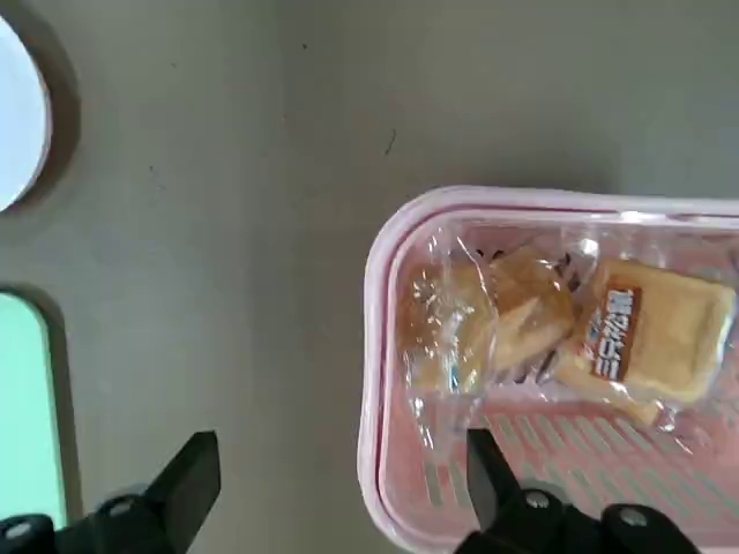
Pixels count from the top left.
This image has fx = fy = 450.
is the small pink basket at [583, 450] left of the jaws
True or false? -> False
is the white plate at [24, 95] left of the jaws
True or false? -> True
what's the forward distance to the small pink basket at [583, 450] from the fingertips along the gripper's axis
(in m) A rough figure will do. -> About 0.16m
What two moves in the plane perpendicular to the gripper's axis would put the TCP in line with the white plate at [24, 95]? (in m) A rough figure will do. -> Left by 0.26m, up by 0.17m
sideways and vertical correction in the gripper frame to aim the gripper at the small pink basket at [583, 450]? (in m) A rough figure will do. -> Right by 0.16m, down by 0.09m
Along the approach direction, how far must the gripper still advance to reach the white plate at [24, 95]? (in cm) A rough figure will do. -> About 20cm
